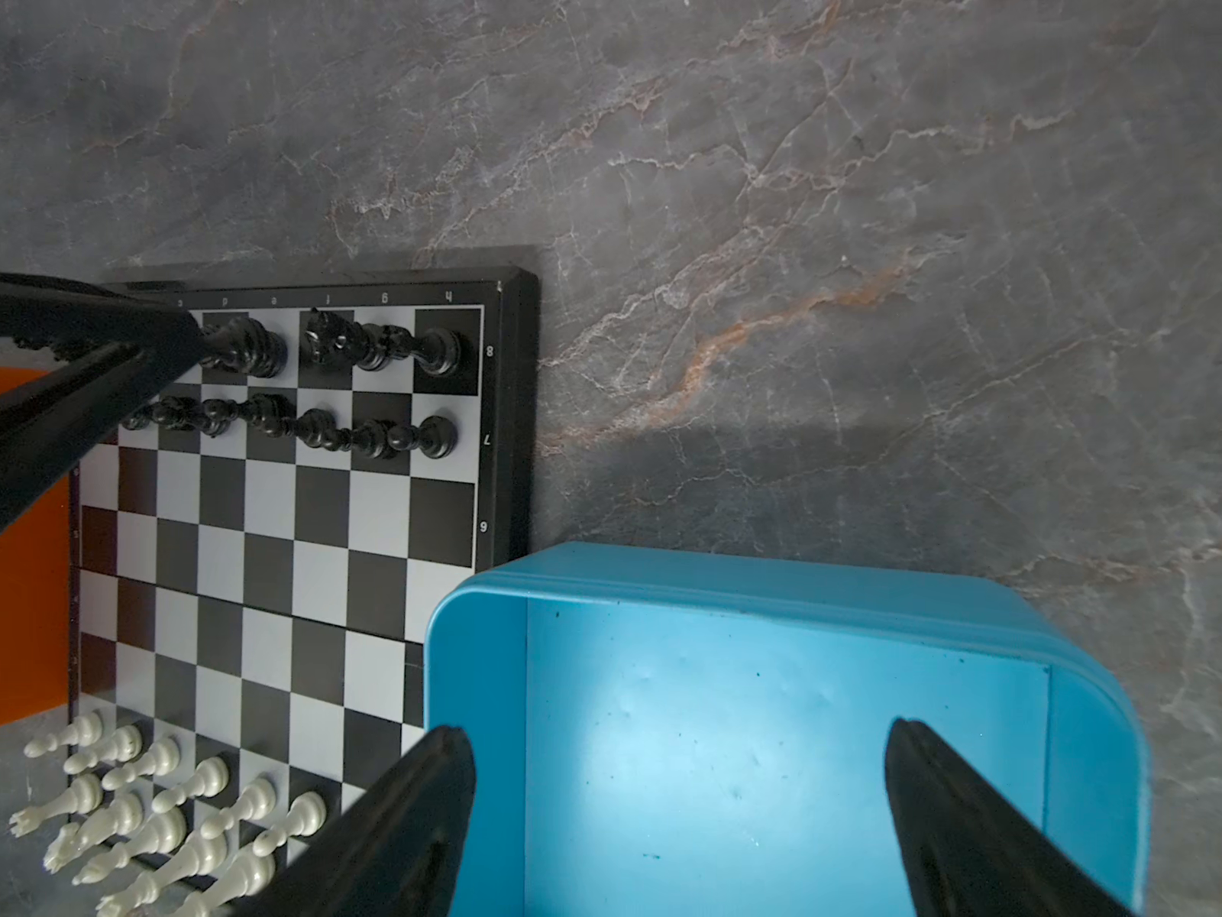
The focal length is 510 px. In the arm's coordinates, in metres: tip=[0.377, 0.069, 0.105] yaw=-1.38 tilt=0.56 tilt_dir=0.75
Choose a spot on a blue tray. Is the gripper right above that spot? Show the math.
Blue tray: at (674, 695)
Where the gripper would land: (754, 607)
Error right in the picture ≈ -0.030 m
Error up in the picture ≈ -0.033 m
Picture right, in the arm's axes = (cos(yaw), sin(yaw)) = (cos(-1.38), sin(-1.38)) = (0.190, -0.982)
Picture up, in the arm's axes = (-sin(yaw), cos(yaw)) = (0.982, 0.190)
Move = error right × picture right + error up × picture up = -0.030 × (0.190, -0.982) + (-0.033) × (0.982, 0.190) = (-0.038, 0.023) m
Target = tip + move = (0.377, 0.069) + (-0.038, 0.023) = (0.339, 0.092) m
Length of the move = √((-0.038)² + 0.023²) = 0.044 m
Lined up (within 0.02 m)? 0.044 ≥ 0.02, so no
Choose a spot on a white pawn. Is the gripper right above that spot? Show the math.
White pawn: at (120, 746)
Where the gripper would land: (754, 607)
Error right in the picture ≈ -0.316 m
Error up in the picture ≈ -0.085 m
Picture right, in the arm's axes = (cos(yaw), sin(yaw)) = (cos(-1.38), sin(-1.38)) = (0.190, -0.982)
Picture up, in the arm's axes = (-sin(yaw), cos(yaw)) = (0.982, 0.190)
Move = error right × picture right + error up × picture up = -0.316 × (0.190, -0.982) + (-0.085) × (0.982, 0.190) = (-0.144, 0.294) m
Target = tip + move = (0.377, 0.069) + (-0.144, 0.294) = (0.233, 0.363) m
Length of the move = √((-0.144)² + 0.294²) = 0.327 m
Lined up (within 0.02 m)? 0.327 ≥ 0.02, so no
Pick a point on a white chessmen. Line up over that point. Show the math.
White chessmen: at (211, 775)
Where the gripper would land: (754, 607)
Error right in the picture ≈ -0.251 m
Error up in the picture ≈ -0.088 m
Picture right, in the arm's axes = (cos(yaw), sin(yaw)) = (cos(-1.38), sin(-1.38)) = (0.190, -0.982)
Picture up, in the arm's axes = (-sin(yaw), cos(yaw)) = (0.982, 0.190)
Move = error right × picture right + error up × picture up = -0.251 × (0.190, -0.982) + (-0.088) × (0.982, 0.190) = (-0.134, 0.230) m
Target = tip + move = (0.377, 0.069) + (-0.134, 0.230) = (0.243, 0.299) m
Length of the move = √((-0.134)² + 0.230²) = 0.266 m
Already lined up (within 0.02 m)? 0.266 ≥ 0.02, so no
